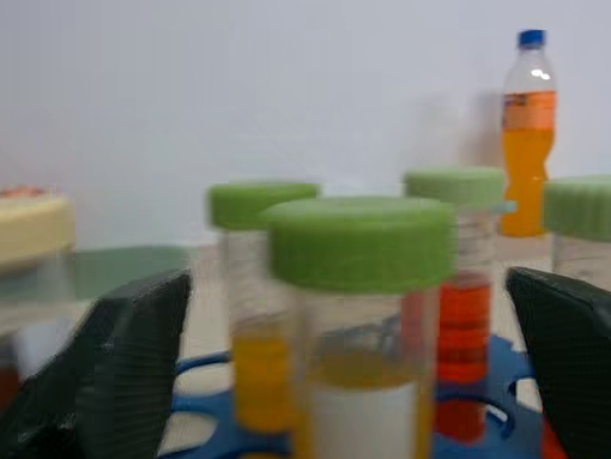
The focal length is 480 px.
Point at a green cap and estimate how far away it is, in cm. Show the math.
Pixel: (383, 246)
Endpoints: (270, 245), (452, 245)
Apparent span = 452 - 270 = 182 px
Real span ≈ 2.8 cm
Distance from the camera = focal length × real span / apparent span = 480 × 2.8 / 182 = 7.4 cm
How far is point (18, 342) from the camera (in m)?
0.113
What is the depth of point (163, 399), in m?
0.083
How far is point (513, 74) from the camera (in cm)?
56.8
